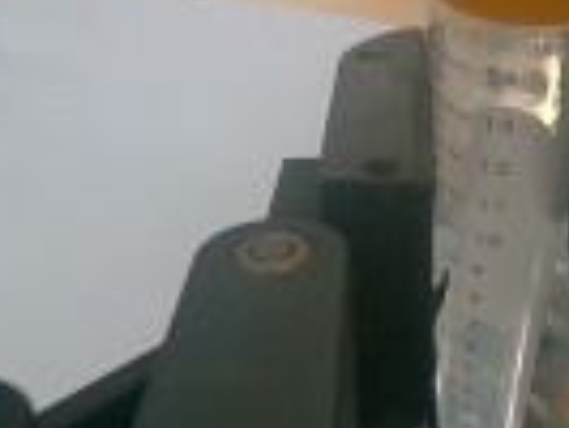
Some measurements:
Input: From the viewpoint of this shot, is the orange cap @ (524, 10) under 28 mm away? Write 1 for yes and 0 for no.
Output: 0
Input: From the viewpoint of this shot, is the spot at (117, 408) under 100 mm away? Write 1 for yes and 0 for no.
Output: 1
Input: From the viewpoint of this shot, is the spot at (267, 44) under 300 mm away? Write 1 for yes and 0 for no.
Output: 0
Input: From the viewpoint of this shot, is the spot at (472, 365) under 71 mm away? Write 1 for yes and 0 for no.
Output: 0
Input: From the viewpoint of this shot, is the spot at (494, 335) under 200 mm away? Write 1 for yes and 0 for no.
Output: 1
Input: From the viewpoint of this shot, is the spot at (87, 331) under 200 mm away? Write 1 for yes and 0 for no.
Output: 0
